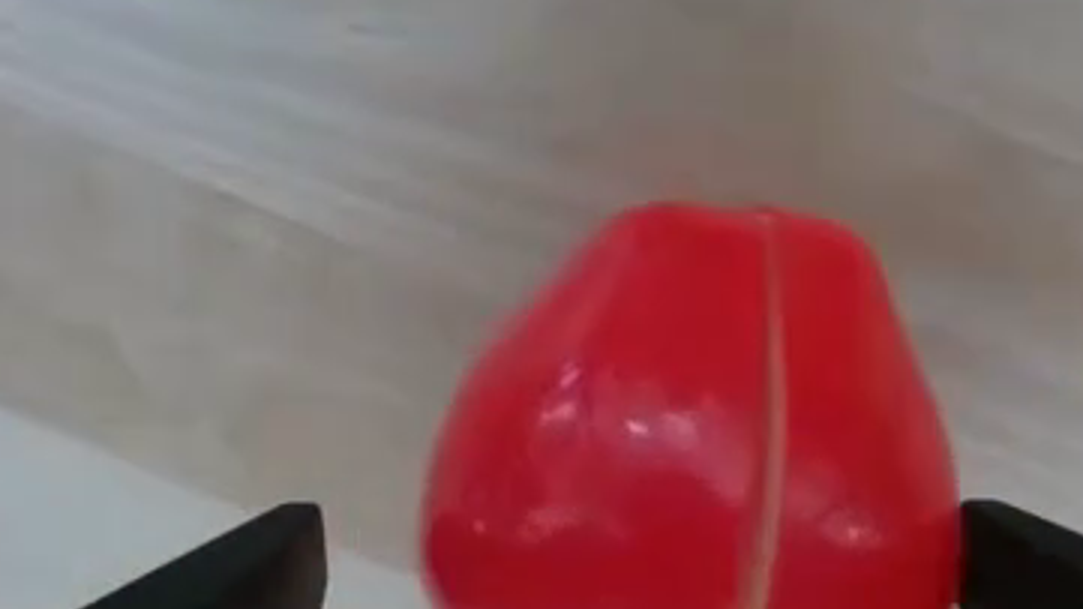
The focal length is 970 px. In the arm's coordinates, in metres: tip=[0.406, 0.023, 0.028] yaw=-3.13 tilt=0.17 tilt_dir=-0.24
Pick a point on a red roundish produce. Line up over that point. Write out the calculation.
Red roundish produce: pixel (688, 511)
Spot straight below the gripper: (649, 553)
Offset right in the picture ~ 0.004 m
Offset up in the picture ~ 0.012 m
Picture right, in the arm's axes = (cos(yaw), sin(yaw)) = (cos(-3.13), sin(-3.13)) = (-1.000, -0.012)
Picture up, in the arm's axes = (-sin(yaw), cos(yaw)) = (0.012, -1.000)
Move = offset right * picture right + offset up * picture up = 0.004 * (-1.000, -0.012) + 0.012 * (0.012, -1.000) = (-0.004, -0.012) m
New position = tip + move = (0.406, 0.023) + (-0.004, -0.012) = (0.402, 0.011) m
Length of the move = sqrt((-0.004)**2 + (-0.012)**2) = 0.013 m
Lined up already (within 0.02 m)? 0.013 < 0.02, so yes
